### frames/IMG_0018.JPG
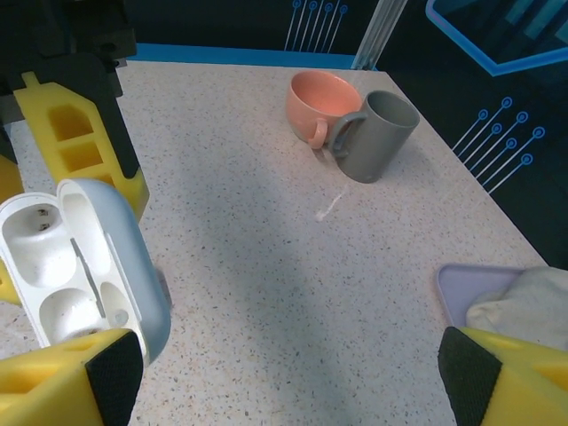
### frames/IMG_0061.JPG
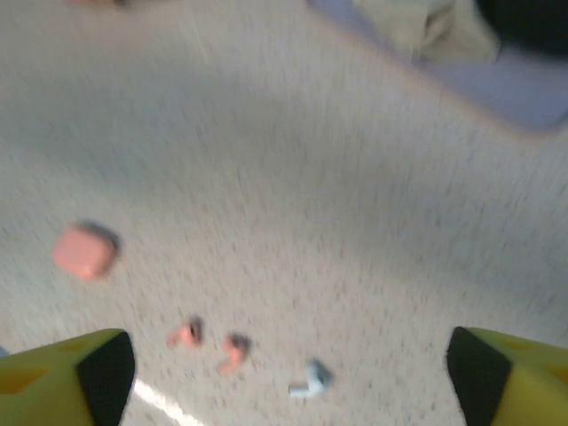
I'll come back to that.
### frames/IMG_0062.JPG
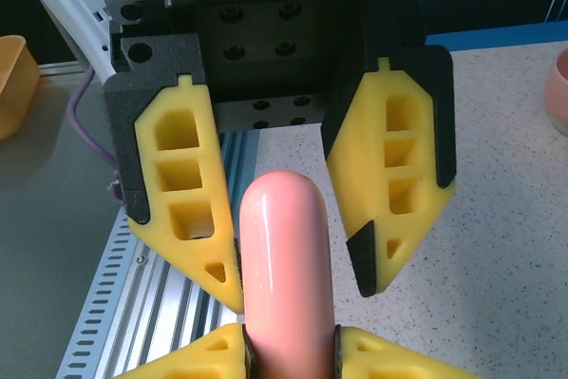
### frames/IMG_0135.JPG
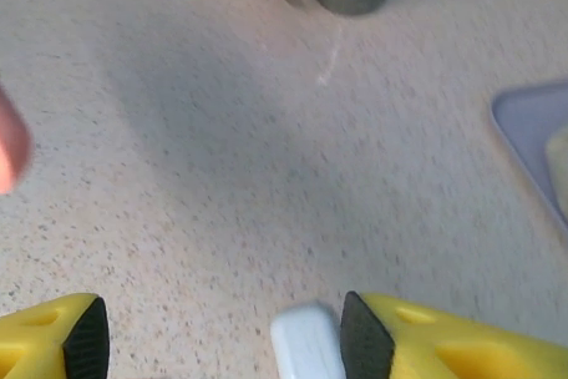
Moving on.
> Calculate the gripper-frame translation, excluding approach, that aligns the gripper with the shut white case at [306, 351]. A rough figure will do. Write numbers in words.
right: six centimetres / down: twenty centimetres
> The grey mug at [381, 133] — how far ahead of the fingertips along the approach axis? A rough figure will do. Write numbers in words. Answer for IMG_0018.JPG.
forty centimetres
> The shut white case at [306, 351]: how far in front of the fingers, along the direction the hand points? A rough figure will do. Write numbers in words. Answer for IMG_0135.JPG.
sixteen centimetres
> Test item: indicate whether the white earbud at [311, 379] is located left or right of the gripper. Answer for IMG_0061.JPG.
right
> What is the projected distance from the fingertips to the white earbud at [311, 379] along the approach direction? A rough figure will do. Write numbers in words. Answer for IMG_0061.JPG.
twelve centimetres
